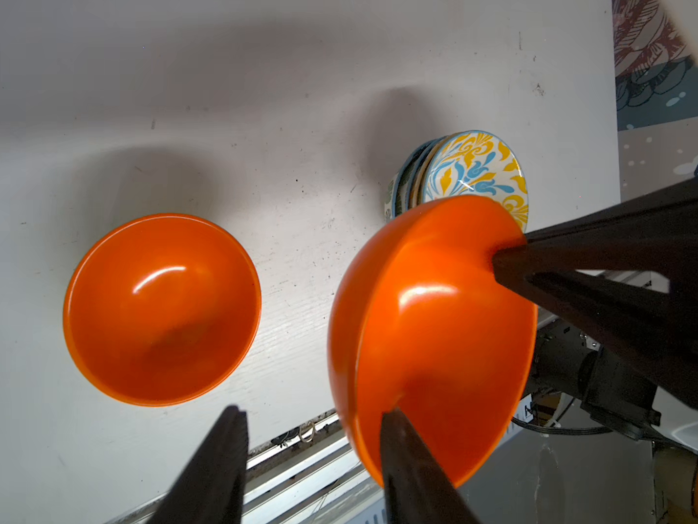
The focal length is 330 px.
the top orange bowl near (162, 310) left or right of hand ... left
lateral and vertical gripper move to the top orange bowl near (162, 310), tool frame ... left by 11.8cm / down by 7.0cm
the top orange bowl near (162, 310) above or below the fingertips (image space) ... above
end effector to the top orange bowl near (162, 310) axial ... 13.5cm
